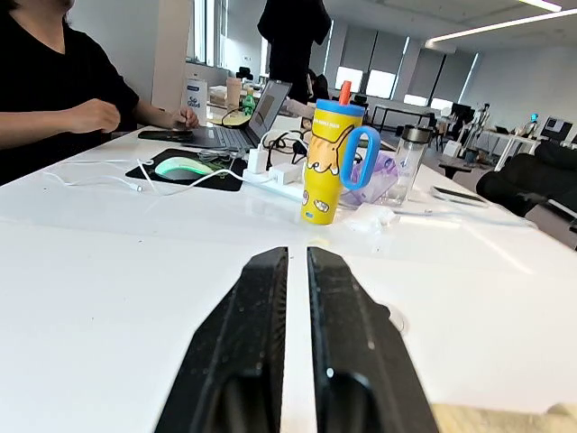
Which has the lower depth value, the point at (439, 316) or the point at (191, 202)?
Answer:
point at (439, 316)
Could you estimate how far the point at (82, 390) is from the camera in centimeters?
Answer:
20.1
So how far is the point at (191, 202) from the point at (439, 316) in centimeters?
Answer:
44.6
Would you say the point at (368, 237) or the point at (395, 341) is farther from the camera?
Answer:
point at (368, 237)
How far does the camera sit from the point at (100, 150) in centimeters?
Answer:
69.9
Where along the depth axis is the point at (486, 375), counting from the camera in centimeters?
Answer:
27.5
